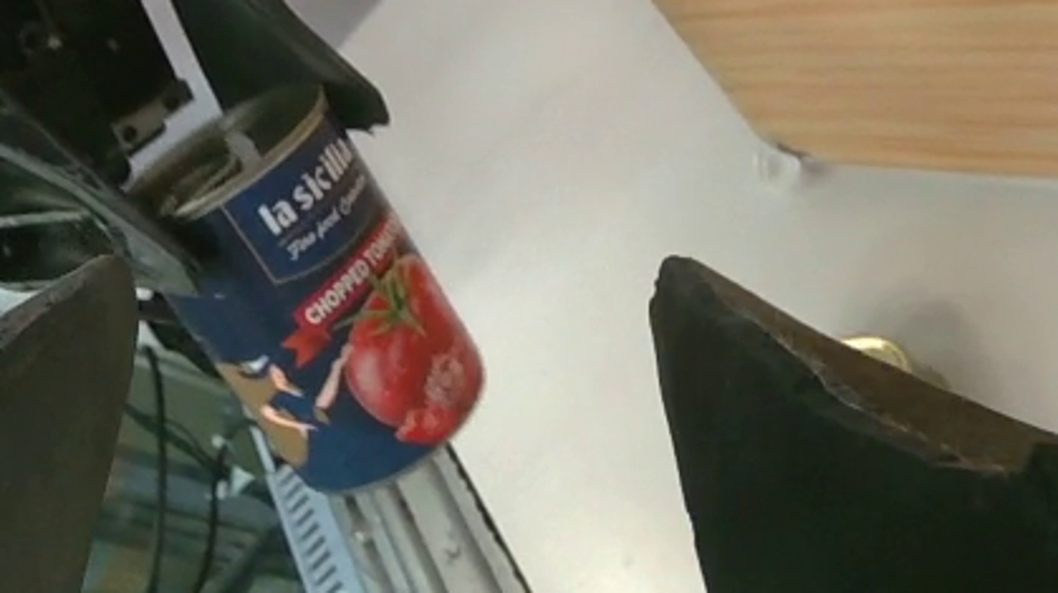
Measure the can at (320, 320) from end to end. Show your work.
True span ≈ 12.0 cm
Edge pixels: (203, 130), (411, 467)
Apparent span = √((411 - 203)² + (467 - 130)²) = 396 px
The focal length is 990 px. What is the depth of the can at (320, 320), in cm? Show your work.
Depth = focal length × true span / apparent span = 990 × 12.0 / 396 = 30.0 cm
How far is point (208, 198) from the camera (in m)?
0.260
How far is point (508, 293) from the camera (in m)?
0.602
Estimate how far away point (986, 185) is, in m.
0.449
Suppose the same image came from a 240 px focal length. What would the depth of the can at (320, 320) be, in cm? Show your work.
Depth = focal length × true span / apparent span = 240 × 12.0 / 396 = 7.3 cm
